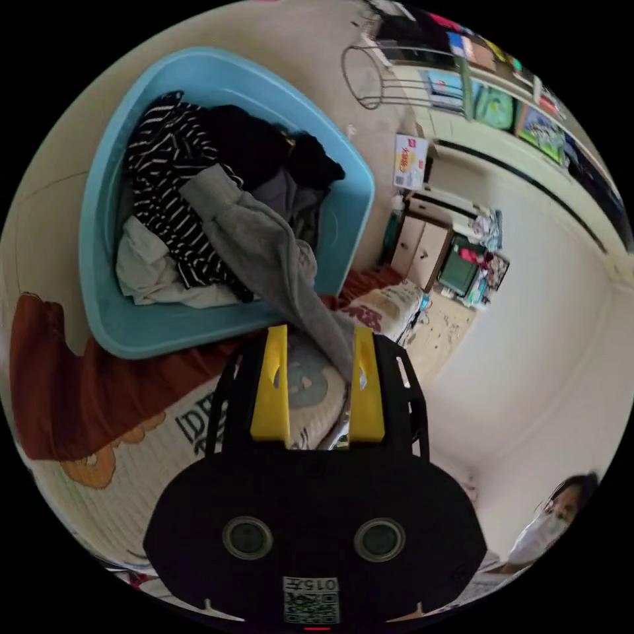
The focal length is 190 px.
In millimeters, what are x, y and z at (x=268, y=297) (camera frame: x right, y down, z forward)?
(-87, -45, 312)

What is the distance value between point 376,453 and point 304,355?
305 millimetres

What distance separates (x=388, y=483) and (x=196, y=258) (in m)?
0.354

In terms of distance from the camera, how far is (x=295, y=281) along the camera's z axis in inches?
11.59

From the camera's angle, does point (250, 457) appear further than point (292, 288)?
No

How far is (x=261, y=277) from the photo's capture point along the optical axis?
29.2 centimetres

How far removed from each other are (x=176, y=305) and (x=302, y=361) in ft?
0.870

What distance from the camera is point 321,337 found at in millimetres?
347

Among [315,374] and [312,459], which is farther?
[315,374]

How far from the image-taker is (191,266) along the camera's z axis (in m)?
0.260

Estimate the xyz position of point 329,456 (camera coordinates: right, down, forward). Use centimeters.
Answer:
(0.3, 4.2, 5.0)

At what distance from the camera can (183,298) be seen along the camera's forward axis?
0.915ft

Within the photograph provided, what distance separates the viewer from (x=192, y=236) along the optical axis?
0.785 feet

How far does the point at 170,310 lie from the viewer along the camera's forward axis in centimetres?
27.1

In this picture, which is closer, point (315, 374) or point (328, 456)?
point (328, 456)

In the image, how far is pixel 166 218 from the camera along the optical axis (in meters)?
0.192

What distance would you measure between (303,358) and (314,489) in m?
0.306

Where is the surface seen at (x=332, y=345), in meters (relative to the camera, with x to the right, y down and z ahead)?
(0.026, 0.042, 0.351)

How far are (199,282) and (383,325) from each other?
20.14 inches

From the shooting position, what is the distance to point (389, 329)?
587 millimetres

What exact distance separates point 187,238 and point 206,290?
10.2 cm
